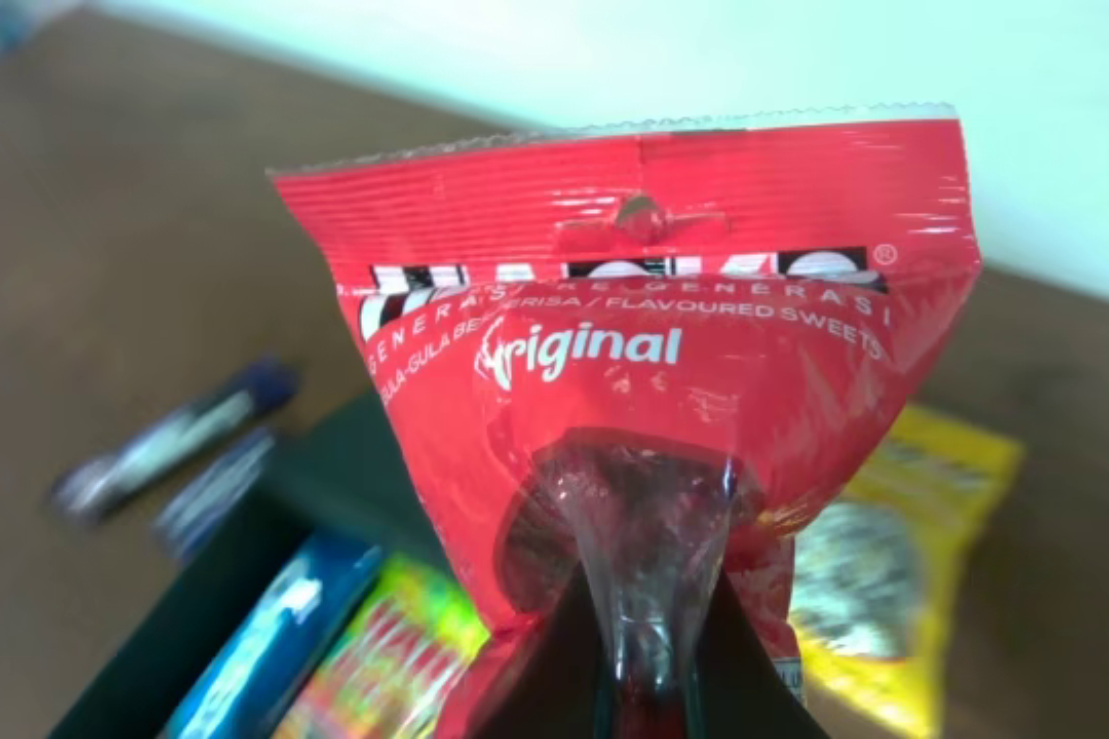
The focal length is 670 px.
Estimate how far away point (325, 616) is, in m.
0.341
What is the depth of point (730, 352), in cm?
8.3
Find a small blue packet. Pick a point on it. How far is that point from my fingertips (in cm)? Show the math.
Where the fingertips would meet: pixel (635, 610), depth ~ 9.5 cm
Small blue packet: pixel (243, 690), depth ~ 31.4 cm
Forward = object depth - fingertip depth = 31.4 - 9.5 = 21.9 cm
Right of the fingertips ~ -18.7 cm
Down from the fingertips ~ 12.0 cm
Straight-line distance = sqrt(forward**2 + right**2 + down**2) = sqrt(21.9**2 + (-18.7)**2 + 12.0**2) = 31.2 cm
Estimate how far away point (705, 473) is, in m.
0.077
